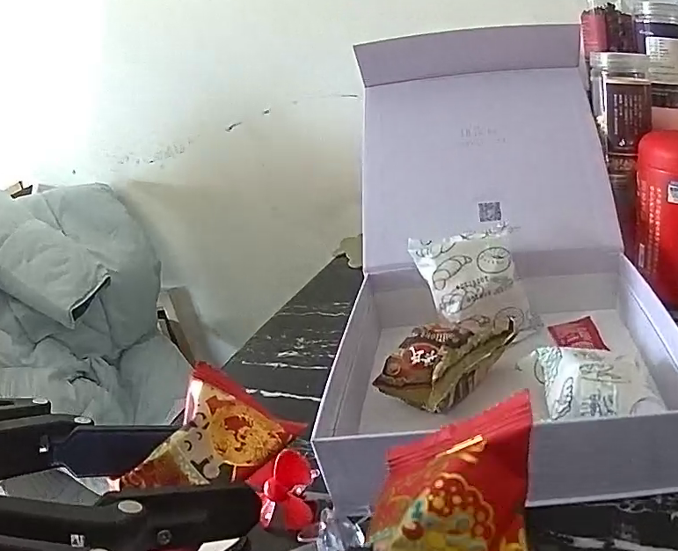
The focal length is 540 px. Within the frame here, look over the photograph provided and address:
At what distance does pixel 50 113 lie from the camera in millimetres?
1009

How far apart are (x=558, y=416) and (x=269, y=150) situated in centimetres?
66.8

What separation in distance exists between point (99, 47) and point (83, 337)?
1.733ft

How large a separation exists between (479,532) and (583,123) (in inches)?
18.60

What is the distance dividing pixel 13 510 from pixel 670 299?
0.501m

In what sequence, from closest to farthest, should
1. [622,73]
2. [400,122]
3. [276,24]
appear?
1. [622,73]
2. [400,122]
3. [276,24]

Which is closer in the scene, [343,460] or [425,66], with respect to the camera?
[343,460]

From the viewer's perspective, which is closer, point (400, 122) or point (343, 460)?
point (343, 460)

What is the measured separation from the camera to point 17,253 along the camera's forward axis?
771 mm

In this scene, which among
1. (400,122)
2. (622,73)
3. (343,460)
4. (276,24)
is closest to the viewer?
(343,460)

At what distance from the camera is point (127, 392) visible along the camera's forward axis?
90.5cm

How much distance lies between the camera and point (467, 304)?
1.306ft

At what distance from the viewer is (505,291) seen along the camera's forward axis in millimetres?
402

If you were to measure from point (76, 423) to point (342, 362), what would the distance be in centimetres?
20.4

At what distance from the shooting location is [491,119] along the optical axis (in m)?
0.503

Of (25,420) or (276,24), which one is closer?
(25,420)

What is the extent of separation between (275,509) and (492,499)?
0.738ft

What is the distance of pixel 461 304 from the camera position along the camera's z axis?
1.308 feet

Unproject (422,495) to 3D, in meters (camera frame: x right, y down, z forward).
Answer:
(0.017, 0.045, 0.105)

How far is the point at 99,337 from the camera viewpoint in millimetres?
884

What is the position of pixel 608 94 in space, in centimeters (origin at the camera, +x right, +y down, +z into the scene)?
(23.7, -18.5, 44.8)

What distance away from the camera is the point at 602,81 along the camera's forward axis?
452 mm

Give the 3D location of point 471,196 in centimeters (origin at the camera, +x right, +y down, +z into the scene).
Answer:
(11.4, -7.3, 47.1)
